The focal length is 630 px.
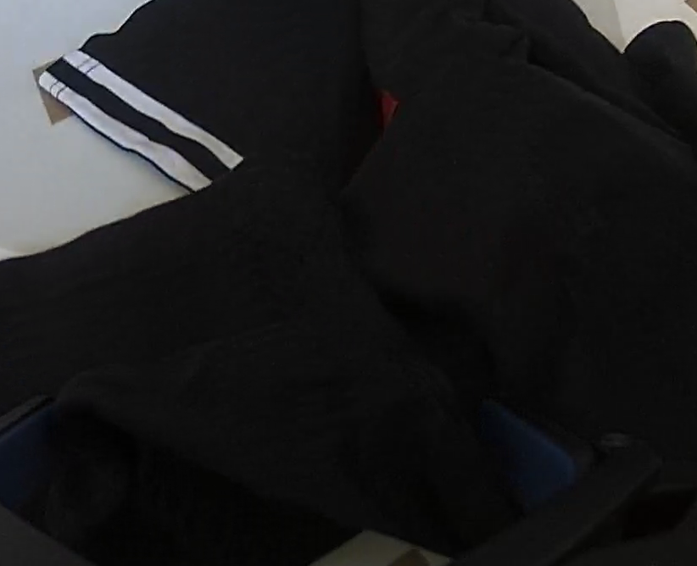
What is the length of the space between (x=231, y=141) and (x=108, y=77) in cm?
7.3

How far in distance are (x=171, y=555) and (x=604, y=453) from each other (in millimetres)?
102

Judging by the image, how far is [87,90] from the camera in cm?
24.9

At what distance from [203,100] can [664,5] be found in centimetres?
30.2

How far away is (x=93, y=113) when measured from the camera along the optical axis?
24.3 centimetres

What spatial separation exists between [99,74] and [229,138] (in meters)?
0.08

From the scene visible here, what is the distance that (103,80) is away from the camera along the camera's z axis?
0.825ft

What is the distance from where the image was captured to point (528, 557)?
69 mm

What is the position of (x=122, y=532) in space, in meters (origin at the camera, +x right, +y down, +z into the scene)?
(-0.053, 0.061, 0.137)

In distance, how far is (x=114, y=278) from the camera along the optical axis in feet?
0.59

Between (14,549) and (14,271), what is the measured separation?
0.15 meters

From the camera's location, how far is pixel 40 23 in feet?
0.91

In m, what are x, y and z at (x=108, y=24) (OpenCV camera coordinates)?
(-0.117, -0.128, 0.277)

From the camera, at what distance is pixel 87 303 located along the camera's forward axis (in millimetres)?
179

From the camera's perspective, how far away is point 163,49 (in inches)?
10.17

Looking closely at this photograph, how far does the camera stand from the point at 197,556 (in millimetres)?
141

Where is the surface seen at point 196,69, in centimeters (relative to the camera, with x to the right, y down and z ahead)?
(-6.3, -9.0, 25.1)
